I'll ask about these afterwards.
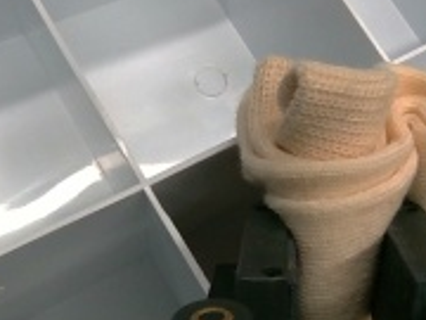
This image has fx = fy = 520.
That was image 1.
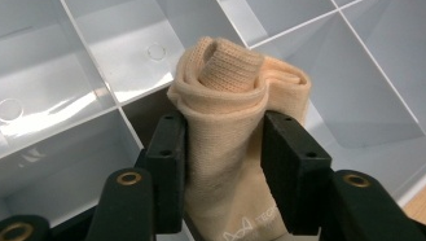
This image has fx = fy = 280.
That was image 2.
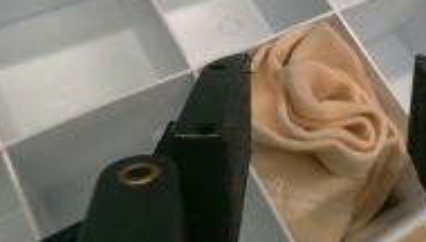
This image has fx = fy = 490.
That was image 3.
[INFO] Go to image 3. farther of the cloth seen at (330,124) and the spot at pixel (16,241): The spot at pixel (16,241)
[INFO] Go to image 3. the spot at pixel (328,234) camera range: 179 mm
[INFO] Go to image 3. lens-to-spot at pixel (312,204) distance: 179 mm
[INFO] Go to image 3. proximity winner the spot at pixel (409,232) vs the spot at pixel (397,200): The spot at pixel (409,232)
